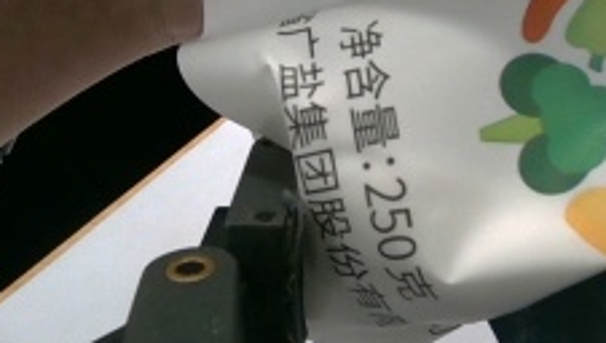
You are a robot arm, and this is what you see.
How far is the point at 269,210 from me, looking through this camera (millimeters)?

Roughly 82 millimetres.

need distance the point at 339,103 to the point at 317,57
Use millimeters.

Roughly 8 millimetres.

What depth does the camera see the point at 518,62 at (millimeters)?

Roughly 75 millimetres.

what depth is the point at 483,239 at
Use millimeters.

Roughly 74 millimetres.

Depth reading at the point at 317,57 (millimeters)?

Roughly 82 millimetres.

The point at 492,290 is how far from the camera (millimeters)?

Roughly 74 millimetres.

